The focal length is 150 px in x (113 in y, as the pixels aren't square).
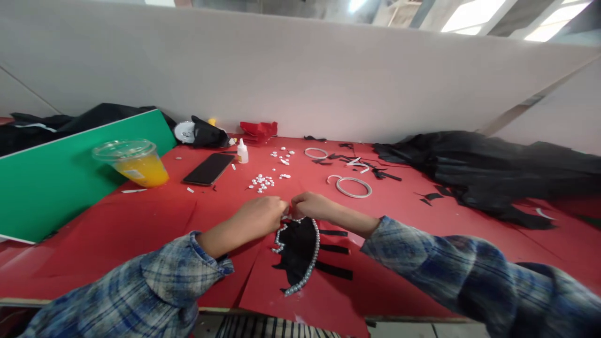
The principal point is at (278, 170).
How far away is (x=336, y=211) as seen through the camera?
21.3 centimetres

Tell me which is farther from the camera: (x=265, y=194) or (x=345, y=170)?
(x=345, y=170)

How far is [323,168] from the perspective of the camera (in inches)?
17.98

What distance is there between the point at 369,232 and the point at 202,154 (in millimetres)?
488

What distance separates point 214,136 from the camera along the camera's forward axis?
0.498 m

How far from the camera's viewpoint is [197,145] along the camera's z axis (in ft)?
1.662

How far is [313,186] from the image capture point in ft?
1.259

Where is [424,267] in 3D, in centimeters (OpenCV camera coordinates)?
(15.4, 13.5, 15.7)

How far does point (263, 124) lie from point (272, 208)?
0.462 m

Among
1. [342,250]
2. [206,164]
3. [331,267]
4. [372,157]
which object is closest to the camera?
[331,267]

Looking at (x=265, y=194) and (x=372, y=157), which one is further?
(x=372, y=157)

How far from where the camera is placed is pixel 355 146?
615 mm

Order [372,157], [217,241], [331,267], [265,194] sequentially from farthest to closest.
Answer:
[372,157] → [265,194] → [331,267] → [217,241]

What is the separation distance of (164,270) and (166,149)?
44.1cm

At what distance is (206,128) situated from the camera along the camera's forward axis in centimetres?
49.3

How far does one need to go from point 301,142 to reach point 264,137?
0.155 metres

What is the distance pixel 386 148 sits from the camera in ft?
1.958

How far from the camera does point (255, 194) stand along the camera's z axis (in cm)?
34.6

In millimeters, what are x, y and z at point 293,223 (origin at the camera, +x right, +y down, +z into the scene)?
(29, 134, 287)

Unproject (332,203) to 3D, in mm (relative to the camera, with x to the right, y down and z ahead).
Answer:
(82, 65, 228)

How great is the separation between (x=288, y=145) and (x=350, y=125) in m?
0.320

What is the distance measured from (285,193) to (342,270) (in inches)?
7.87
